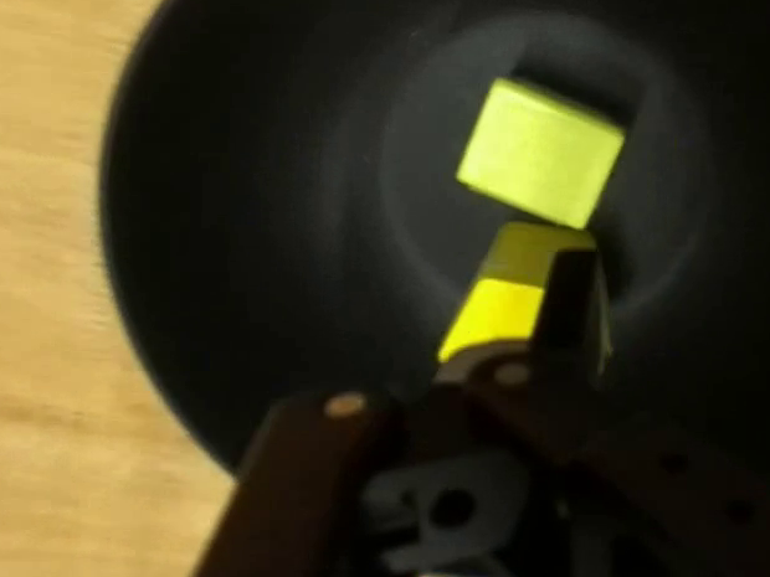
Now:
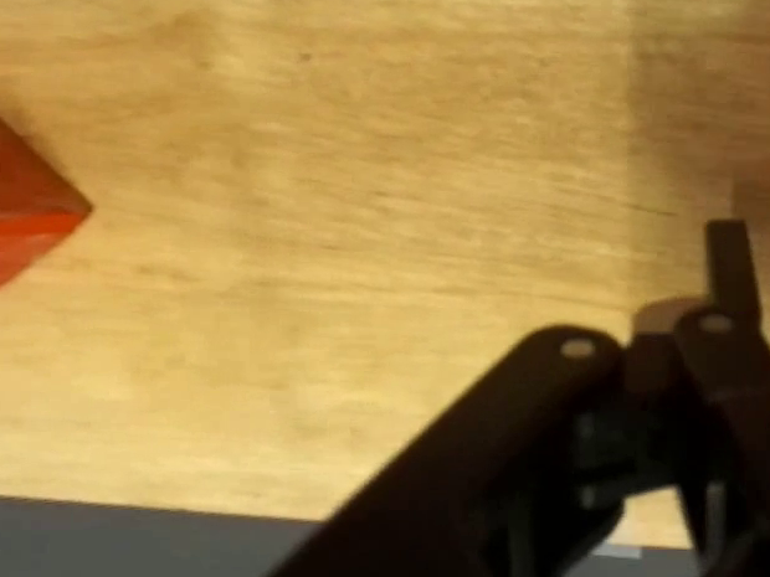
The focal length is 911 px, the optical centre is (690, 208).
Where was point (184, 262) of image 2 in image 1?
out of view
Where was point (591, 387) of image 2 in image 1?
on the gripper
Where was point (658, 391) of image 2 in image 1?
on the gripper
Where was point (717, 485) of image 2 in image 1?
on the gripper
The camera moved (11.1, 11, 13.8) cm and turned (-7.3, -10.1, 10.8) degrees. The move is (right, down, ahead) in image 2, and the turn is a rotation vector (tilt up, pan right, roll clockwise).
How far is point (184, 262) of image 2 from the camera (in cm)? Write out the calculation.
In image 1: out of view, so can't triangulate
Depth by eye ~ 20.6 cm
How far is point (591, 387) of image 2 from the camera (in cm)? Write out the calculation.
In image 1: it moves with the camera, so can't triangulate
Depth by eye ~ 11.1 cm
